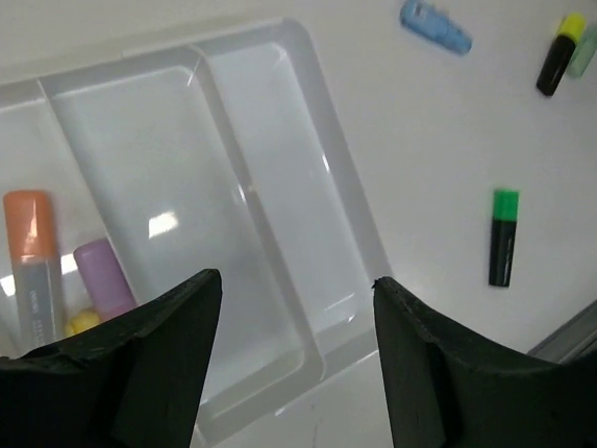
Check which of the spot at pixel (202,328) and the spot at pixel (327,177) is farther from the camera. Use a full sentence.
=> Between the spot at pixel (202,328) and the spot at pixel (327,177), the more distant from the lens is the spot at pixel (327,177).
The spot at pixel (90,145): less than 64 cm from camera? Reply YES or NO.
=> YES
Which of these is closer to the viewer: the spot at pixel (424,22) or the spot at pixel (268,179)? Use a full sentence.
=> Of the spot at pixel (268,179) and the spot at pixel (424,22), the one nearer the lens is the spot at pixel (268,179).
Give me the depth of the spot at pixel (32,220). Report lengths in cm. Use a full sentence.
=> Looking through the camera, the spot at pixel (32,220) is about 25.7 cm away.
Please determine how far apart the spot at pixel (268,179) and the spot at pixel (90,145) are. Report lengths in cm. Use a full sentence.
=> In the real scene, the spot at pixel (268,179) and the spot at pixel (90,145) are separated by 13.0 cm, point to point.
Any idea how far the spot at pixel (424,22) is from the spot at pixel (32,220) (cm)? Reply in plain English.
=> Straight-line distance, the spot at pixel (424,22) to the spot at pixel (32,220): 36.8 cm.
